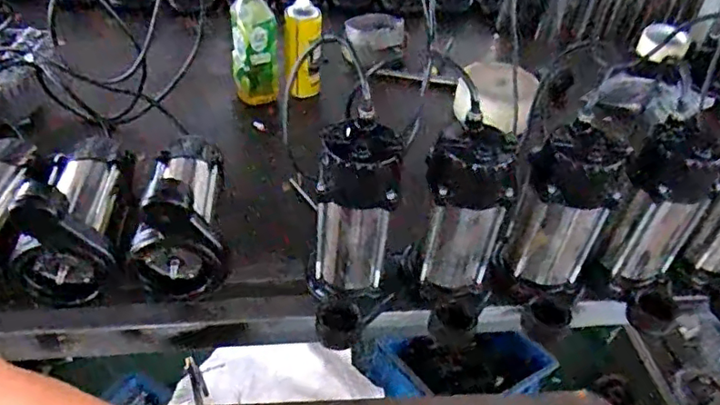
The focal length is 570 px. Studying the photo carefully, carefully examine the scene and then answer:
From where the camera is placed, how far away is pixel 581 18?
4.424ft

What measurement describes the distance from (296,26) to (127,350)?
0.570 m

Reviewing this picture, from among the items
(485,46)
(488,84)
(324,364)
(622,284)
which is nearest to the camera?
(622,284)

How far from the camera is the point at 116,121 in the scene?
38.15 inches

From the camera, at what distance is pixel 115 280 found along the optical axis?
697 mm

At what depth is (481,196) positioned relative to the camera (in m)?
0.612

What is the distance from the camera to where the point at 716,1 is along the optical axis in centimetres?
119.7

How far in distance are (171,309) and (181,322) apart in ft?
0.079

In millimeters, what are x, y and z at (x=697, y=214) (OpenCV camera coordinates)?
(411, 15, 694)

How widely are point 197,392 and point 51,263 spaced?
0.773 ft

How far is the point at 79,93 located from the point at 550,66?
1053 mm

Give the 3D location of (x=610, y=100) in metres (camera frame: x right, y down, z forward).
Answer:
(0.506, -0.207, 1.152)

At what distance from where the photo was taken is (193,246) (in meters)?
0.658

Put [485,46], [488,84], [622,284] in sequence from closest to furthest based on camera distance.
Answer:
[622,284]
[488,84]
[485,46]

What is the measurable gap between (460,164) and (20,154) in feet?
1.912

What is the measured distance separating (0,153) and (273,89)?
0.447 metres

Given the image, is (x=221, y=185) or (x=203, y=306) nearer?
(x=203, y=306)

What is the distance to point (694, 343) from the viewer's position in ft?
5.366

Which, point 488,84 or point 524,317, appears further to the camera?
point 488,84

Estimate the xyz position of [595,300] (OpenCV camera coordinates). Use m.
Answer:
(0.315, 0.131, 0.765)

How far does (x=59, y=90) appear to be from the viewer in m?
0.918

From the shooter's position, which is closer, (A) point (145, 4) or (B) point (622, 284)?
(B) point (622, 284)

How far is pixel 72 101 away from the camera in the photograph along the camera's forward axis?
0.939 m
